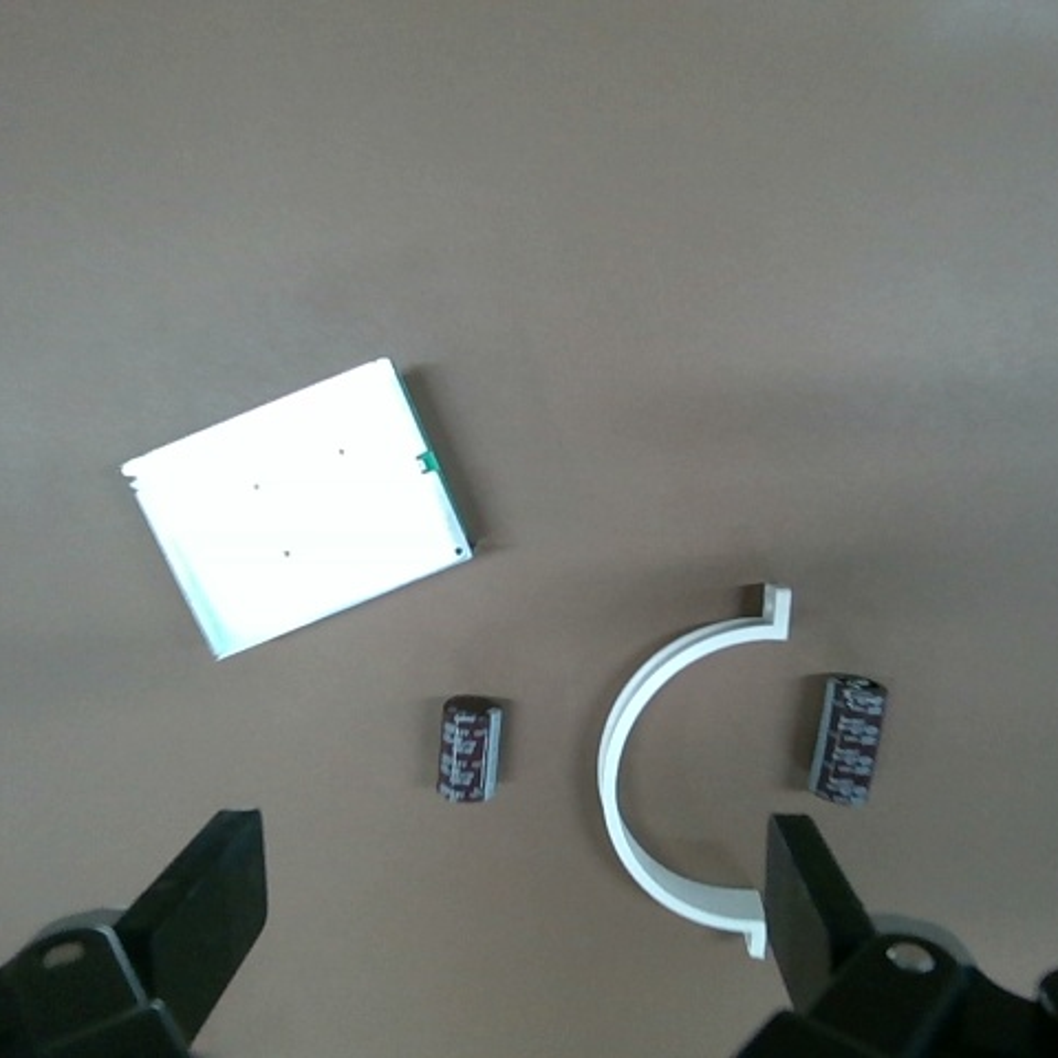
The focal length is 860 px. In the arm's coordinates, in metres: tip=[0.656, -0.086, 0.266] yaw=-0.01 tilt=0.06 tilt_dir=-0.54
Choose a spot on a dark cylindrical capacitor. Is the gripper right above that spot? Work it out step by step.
Dark cylindrical capacitor: pixel (470, 726)
Where the gripper would land: (521, 596)
Gap right in the picture ≈ -0.026 m
Gap up in the picture ≈ -0.059 m
Picture right, in the arm's axes = (cos(yaw), sin(yaw)) = (cos(-0.01), sin(-0.01)) = (1.000, -0.010)
Picture up, in the arm's axes = (-sin(yaw), cos(yaw)) = (0.010, 1.000)
Move = gap right × picture right + gap up × picture up = -0.026 × (1.000, -0.010) + (-0.059) × (0.010, 1.000) = (-0.027, -0.059) m
Target = tip + move = (0.656, -0.086) + (-0.027, -0.059) = (0.629, -0.145) m
Length of the move = √((-0.027)² + (-0.059)²) = 0.065 m
Lined up (within 0.02 m)? 0.065 ≥ 0.02, so no
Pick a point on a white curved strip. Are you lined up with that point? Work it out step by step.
White curved strip: pixel (726, 909)
Where the gripper would land: (521, 596)
Gap right in the picture ≈ 0.105 m
Gap up in the picture ≈ -0.169 m
Picture right, in the arm's axes = (cos(yaw), sin(yaw)) = (cos(-0.01), sin(-0.01)) = (1.000, -0.010)
Picture up, in the arm's axes = (-sin(yaw), cos(yaw)) = (0.010, 1.000)
Move = gap right × picture right + gap up × picture up = 0.105 × (1.000, -0.010) + (-0.169) × (0.010, 1.000) = (0.103, -0.170) m
Target = tip + move = (0.656, -0.086) + (0.103, -0.170) = (0.759, -0.256) m
Length of the move = √(0.103² + (-0.170)²) = 0.199 m
Lined up (within 0.02 m)? 0.199 ≥ 0.02, so no
